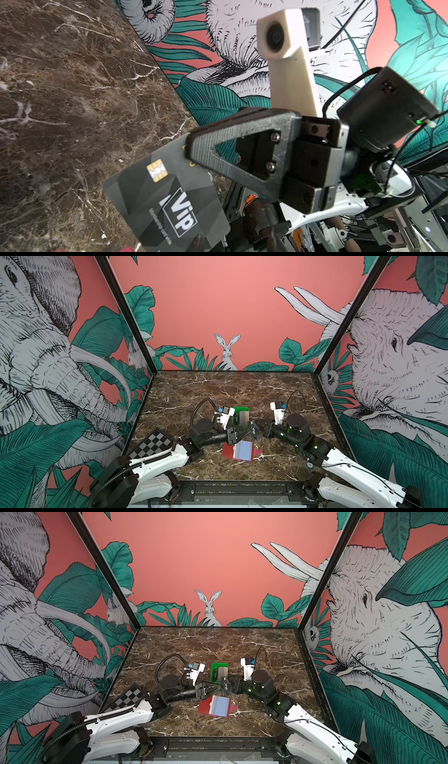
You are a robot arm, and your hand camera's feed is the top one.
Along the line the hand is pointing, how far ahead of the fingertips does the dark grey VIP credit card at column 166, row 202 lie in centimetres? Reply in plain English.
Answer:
2.7 centimetres more.
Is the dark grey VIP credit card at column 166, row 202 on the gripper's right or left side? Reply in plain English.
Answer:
That's left.
